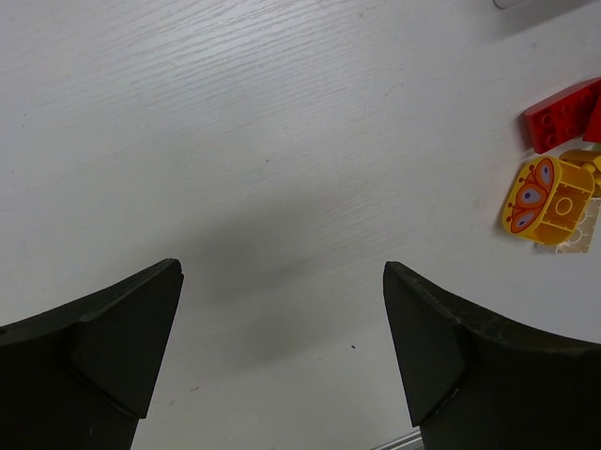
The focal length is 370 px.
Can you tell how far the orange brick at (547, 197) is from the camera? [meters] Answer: 0.260 m
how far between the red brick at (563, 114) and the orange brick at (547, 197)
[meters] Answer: 0.063 m
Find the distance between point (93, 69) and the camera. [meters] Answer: 0.235 m
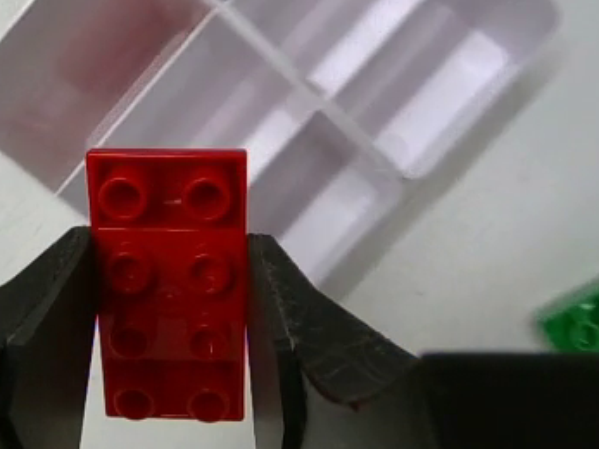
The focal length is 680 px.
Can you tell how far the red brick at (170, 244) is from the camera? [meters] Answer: 0.138 m
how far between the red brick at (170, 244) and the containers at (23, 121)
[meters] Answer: 0.168 m
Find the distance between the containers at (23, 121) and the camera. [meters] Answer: 0.272 m
